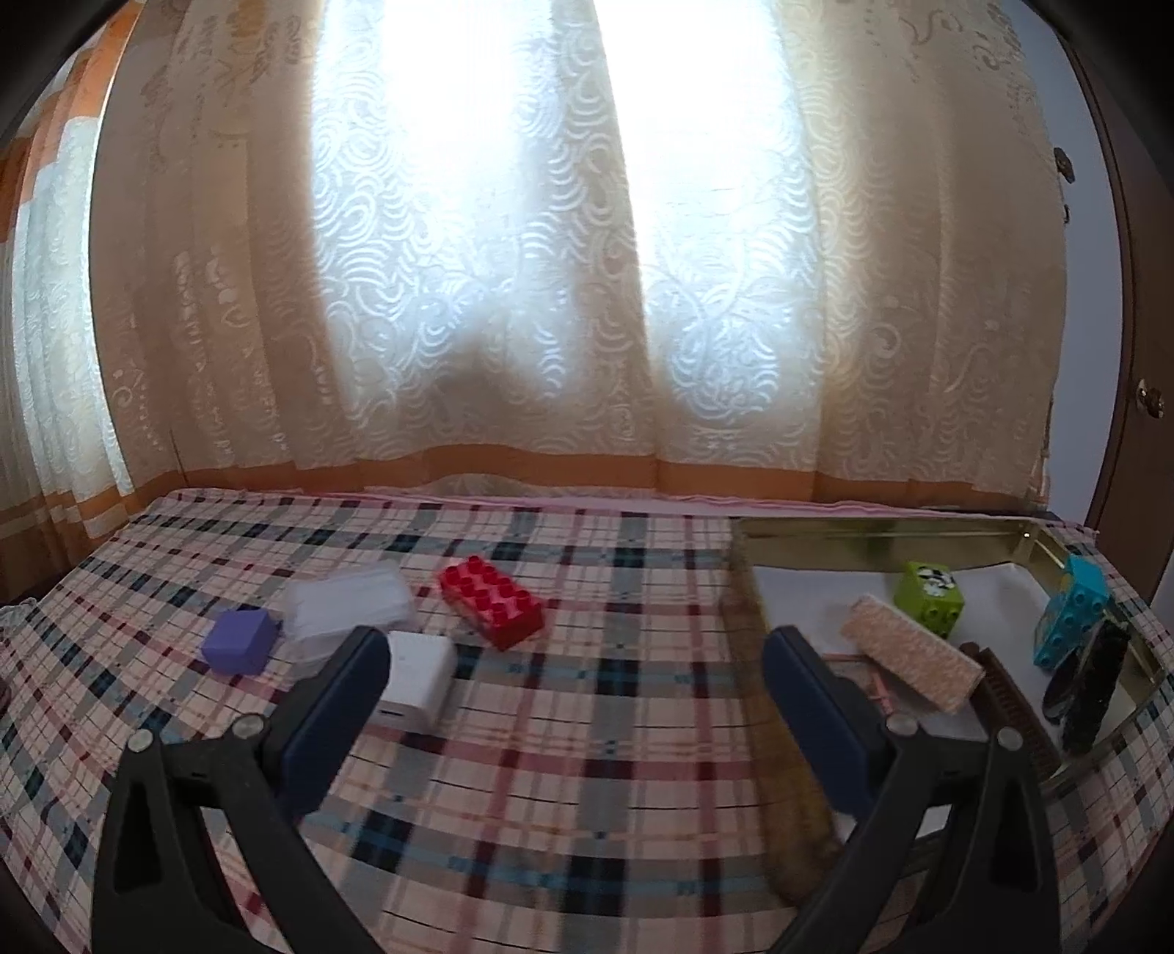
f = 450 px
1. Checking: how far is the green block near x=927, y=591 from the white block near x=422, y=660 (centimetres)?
27.0 cm.
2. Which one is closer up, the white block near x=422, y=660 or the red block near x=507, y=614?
The white block.
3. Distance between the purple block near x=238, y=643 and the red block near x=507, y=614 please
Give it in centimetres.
15.6 cm.
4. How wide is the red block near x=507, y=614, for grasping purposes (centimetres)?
3.4 cm.
